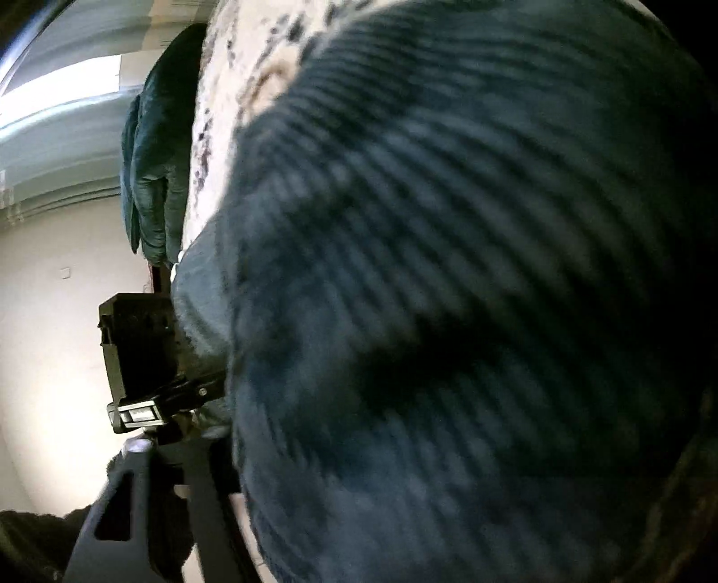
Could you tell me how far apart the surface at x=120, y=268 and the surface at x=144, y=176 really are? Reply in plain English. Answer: roughly 1641 millimeters
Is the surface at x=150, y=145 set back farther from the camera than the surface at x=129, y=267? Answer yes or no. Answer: No
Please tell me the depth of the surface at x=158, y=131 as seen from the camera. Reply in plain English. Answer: 587 millimeters.
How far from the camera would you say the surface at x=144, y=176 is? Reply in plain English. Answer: Its depth is about 681 millimeters.
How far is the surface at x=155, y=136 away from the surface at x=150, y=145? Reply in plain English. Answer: I'd say 41 millimeters.
